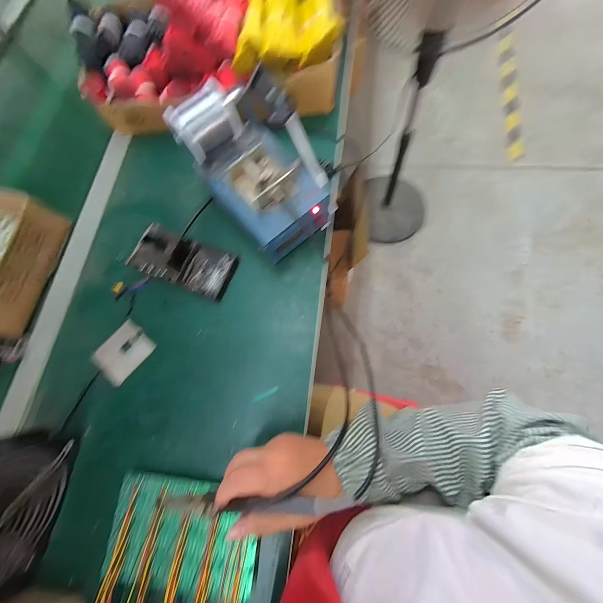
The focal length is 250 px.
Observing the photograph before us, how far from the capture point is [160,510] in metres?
0.304

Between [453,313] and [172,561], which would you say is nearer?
[172,561]

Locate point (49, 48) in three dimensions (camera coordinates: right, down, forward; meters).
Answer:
(-0.682, -0.684, 0.685)

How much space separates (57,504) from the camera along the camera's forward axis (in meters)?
0.323

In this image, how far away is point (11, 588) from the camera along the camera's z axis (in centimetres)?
28.7

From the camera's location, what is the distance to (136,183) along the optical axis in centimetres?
45.9

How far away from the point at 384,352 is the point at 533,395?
50.3 cm

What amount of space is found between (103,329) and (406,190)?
46.62 inches

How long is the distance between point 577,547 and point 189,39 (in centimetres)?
72.2

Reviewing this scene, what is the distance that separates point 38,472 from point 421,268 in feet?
4.170

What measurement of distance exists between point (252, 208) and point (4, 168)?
0.800 metres

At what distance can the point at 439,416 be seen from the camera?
27.4 cm

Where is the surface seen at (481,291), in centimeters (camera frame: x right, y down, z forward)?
(77.5, -4.5, 109.3)

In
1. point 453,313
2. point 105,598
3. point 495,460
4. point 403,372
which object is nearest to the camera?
point 495,460

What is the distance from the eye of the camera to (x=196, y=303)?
0.378m

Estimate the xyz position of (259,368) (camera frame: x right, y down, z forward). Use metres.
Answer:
(-0.060, 0.096, 0.363)

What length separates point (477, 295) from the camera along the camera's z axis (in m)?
1.086

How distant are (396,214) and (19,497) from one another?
1.296m

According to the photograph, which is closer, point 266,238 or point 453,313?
point 266,238

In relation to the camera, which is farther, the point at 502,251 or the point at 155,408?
the point at 502,251

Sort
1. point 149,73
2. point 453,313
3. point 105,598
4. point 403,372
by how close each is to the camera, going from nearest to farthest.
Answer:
point 105,598
point 149,73
point 403,372
point 453,313

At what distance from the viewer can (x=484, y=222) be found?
1167 millimetres

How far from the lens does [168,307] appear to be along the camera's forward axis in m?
0.376
